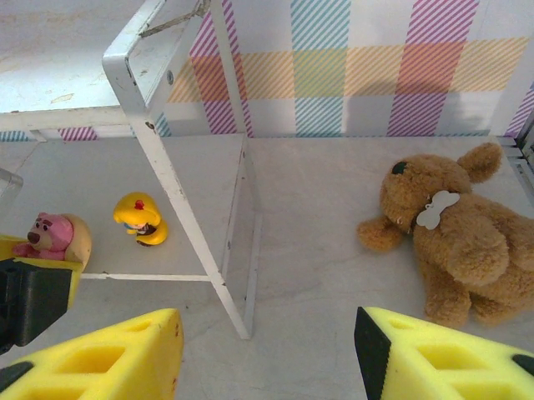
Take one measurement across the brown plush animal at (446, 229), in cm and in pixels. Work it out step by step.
True size: about 21.5 cm
Opposite edges: (413, 156), (489, 324)
Size in the image = sqrt((489 - 413)^2 + (324 - 156)^2) = 184 px
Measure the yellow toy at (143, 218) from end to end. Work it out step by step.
True size: about 5.4 cm
Opposite edges: (122, 198), (165, 239)
Size in the image = sqrt((165 - 122)^2 + (239 - 198)^2) = 59 px
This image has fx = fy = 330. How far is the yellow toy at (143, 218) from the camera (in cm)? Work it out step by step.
Distance from the camera = focal length * true size / size in the image = 330 * 5.4 / 59 = 30.2 cm
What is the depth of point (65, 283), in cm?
25.4
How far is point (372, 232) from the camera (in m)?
0.45
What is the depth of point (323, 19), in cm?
49.2
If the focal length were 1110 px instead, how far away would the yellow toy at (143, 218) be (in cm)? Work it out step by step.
Distance from the camera = focal length * true size / size in the image = 1110 * 5.4 / 59 = 101.6 cm
